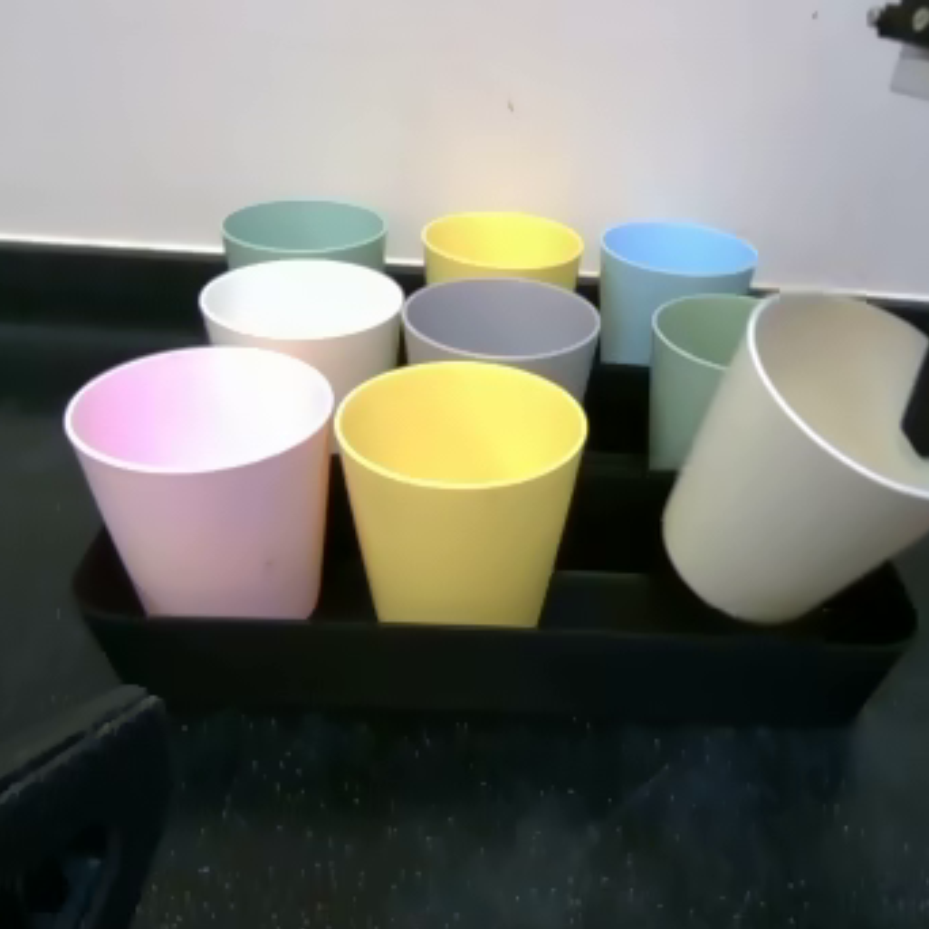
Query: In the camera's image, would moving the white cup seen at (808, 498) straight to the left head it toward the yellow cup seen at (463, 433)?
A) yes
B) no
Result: A
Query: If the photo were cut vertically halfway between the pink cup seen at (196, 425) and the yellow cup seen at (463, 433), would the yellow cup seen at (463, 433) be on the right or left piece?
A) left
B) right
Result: B
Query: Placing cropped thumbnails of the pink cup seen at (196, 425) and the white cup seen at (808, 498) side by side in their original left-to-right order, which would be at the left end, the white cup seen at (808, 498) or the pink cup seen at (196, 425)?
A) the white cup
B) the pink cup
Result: B
